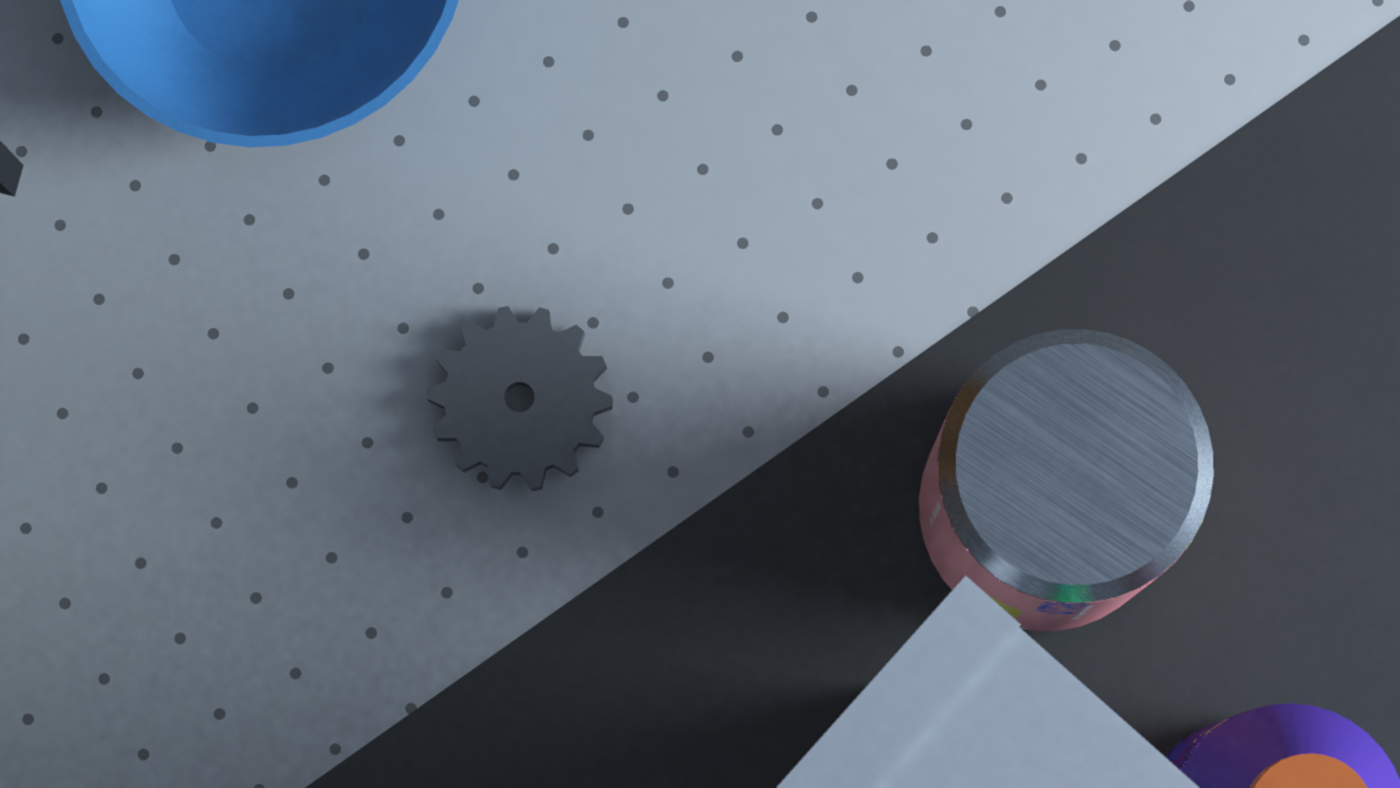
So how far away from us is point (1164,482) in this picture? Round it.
1.1 meters.
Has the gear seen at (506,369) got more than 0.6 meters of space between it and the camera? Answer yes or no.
Yes.
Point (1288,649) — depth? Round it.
1.2 meters.
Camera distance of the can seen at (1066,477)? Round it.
1.1 meters.
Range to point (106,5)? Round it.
1.2 meters.
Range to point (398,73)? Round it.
1.2 meters.
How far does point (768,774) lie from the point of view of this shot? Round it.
1.2 meters.
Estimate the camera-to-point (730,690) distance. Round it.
1.2 meters.
